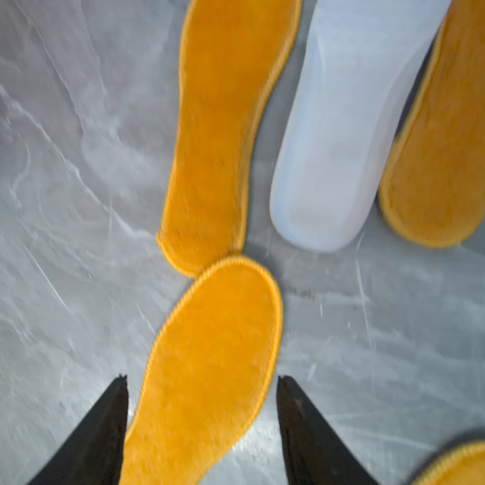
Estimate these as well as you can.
Tell me how far the end effector's fingertips are from the orange-yellow insole at (214,352). Reply in plain English.

0.092 metres, roughly.

What is the fingertip distance to the white insole at (368,37)? Reply in plain English.

Something like 0.207 metres.

